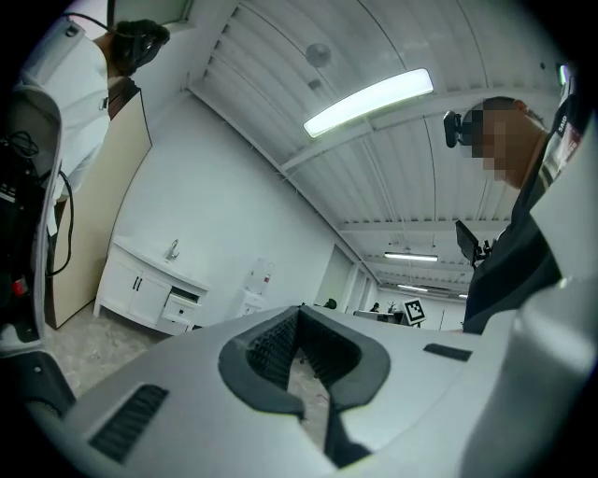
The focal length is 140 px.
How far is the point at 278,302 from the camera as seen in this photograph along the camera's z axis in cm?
244.7

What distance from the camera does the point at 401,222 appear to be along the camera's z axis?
243.1cm

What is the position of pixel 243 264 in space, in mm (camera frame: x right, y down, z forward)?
(-840, 405, 2027)

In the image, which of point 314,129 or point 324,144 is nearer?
point 314,129

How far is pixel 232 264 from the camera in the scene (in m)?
1.911

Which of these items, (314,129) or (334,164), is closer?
(314,129)

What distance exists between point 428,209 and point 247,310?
312.8cm

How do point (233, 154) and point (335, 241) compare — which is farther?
point (335, 241)

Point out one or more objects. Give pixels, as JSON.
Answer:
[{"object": "cabinet", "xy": [141, 285]}]

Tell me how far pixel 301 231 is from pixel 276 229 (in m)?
0.613

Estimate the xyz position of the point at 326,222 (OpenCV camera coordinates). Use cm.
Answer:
(66.6, -37.3, 344.6)

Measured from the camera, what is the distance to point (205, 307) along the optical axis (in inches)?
63.19

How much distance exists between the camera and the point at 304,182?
2.596 m

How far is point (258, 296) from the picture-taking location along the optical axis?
5.647ft

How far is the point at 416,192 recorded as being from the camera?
174.2 cm

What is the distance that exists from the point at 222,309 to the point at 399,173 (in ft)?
10.324

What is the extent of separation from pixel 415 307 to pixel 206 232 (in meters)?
2.076

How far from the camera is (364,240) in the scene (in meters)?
3.728
